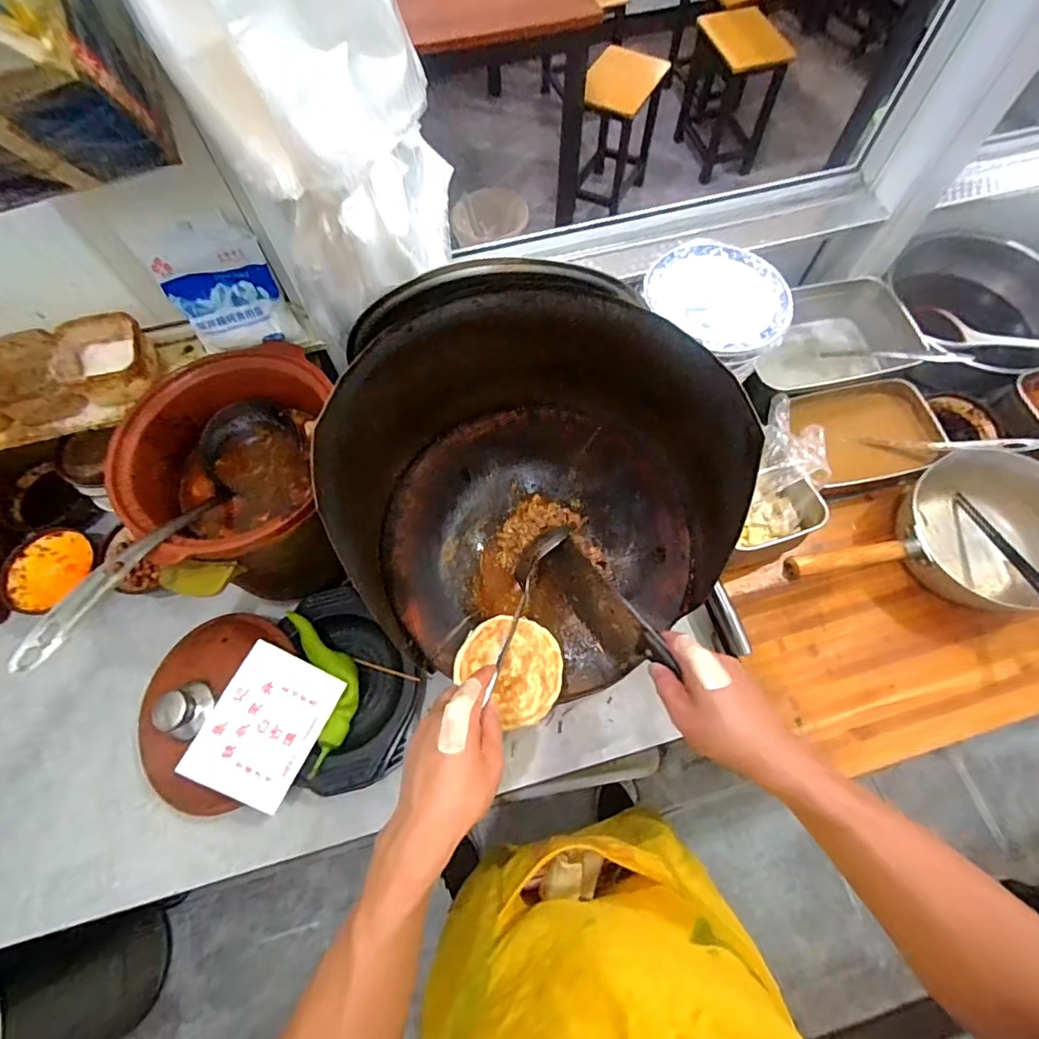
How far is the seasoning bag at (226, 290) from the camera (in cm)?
55.8
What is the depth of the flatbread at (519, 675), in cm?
57.2
